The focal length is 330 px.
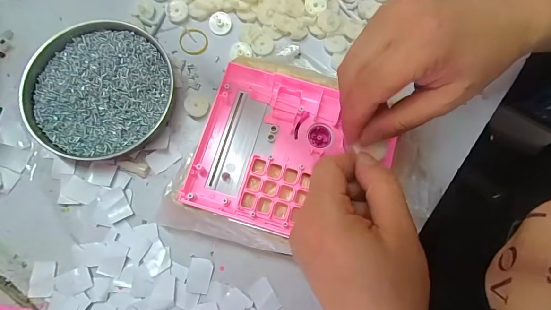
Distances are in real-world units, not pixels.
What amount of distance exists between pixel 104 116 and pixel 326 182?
23.4cm

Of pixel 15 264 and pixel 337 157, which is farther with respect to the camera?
pixel 15 264

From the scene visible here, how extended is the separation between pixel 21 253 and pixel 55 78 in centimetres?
16.4

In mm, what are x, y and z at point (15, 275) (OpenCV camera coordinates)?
(-228, 106, 286)

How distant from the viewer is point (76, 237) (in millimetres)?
293

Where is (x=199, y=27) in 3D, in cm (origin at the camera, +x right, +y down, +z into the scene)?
(-8.1, -13.5, 34.5)

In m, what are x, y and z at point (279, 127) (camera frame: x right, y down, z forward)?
(0.004, -0.025, 0.295)

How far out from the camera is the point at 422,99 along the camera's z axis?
0.196 metres

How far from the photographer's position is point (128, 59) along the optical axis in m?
0.315

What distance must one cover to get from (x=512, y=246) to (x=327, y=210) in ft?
0.477

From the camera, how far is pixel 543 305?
0.191 meters

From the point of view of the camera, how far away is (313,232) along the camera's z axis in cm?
18.3

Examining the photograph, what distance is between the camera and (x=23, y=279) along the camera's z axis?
286 millimetres

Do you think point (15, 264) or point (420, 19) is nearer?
point (420, 19)

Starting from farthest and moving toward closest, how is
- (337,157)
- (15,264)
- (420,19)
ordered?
(15,264)
(337,157)
(420,19)

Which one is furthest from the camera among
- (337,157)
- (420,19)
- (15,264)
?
(15,264)

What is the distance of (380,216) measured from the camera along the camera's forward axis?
0.187 metres

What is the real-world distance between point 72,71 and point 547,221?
0.405 metres

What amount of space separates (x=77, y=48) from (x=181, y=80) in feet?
0.339

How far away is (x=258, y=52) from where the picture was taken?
0.338 m

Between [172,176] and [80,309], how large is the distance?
5.32 inches

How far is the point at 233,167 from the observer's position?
288 mm
